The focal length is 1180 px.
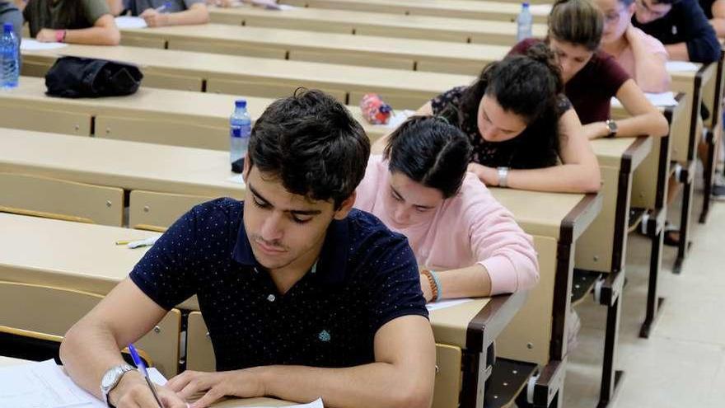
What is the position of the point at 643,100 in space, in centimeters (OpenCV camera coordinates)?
(97, -35, 404)

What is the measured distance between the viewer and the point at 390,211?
265 cm

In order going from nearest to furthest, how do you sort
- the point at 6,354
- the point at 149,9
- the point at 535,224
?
the point at 6,354 < the point at 535,224 < the point at 149,9

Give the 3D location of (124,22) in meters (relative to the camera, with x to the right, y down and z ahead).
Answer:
(-1.28, -0.98, 6.33)

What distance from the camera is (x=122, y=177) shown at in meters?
3.24

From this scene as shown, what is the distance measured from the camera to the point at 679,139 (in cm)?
487

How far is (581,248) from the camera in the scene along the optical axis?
372 centimetres

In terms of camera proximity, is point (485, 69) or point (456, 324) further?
point (485, 69)

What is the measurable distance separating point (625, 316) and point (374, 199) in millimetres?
2208

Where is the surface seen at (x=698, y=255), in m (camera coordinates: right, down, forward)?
(1.51, 0.23, 5.30)

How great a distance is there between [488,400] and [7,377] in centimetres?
117

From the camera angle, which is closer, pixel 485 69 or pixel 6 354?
pixel 6 354

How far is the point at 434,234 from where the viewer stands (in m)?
2.69

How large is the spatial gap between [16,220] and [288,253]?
3.64ft

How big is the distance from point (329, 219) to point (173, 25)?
4579 millimetres

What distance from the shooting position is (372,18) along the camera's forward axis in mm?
6945

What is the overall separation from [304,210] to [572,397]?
2215mm

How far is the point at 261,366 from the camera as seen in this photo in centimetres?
204

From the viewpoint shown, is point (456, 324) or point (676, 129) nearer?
point (456, 324)

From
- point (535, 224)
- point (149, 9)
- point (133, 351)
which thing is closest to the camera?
point (133, 351)

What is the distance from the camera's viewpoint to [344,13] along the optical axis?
7168mm

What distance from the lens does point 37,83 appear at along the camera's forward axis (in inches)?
180

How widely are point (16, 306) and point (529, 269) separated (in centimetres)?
107
